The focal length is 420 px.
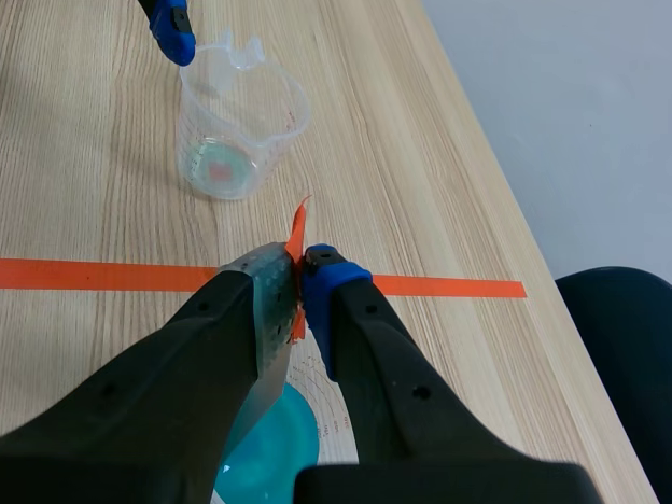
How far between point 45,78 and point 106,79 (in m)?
0.043

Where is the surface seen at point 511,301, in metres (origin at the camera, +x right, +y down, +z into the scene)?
(0.187, 0.052, 0.446)

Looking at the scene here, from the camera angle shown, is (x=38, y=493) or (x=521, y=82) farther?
(x=521, y=82)

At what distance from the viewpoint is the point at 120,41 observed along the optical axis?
0.383 meters

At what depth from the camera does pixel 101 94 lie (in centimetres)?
34.5

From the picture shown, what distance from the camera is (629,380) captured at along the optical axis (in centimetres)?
46.1

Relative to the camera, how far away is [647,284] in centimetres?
47.8

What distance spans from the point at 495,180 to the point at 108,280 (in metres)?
0.472

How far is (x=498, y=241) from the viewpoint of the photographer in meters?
0.488

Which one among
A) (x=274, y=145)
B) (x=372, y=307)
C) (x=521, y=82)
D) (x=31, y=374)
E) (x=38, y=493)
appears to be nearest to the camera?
(x=38, y=493)

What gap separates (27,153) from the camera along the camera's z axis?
0.293 m

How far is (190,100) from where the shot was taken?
10.57 inches

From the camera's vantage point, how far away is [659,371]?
0.448m

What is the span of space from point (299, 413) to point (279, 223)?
16.1 cm

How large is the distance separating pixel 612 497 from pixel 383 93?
494 millimetres

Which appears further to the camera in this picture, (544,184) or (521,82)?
(544,184)

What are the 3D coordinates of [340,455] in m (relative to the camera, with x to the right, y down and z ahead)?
(0.003, 0.138, 0.284)

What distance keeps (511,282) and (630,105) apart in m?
0.576

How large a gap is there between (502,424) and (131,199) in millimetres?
351

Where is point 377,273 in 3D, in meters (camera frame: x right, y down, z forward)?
(0.038, 0.019, 0.382)

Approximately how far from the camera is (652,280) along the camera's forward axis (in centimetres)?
47.9

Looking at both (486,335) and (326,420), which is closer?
(326,420)

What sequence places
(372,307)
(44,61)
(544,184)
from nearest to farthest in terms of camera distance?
1. (372,307)
2. (44,61)
3. (544,184)
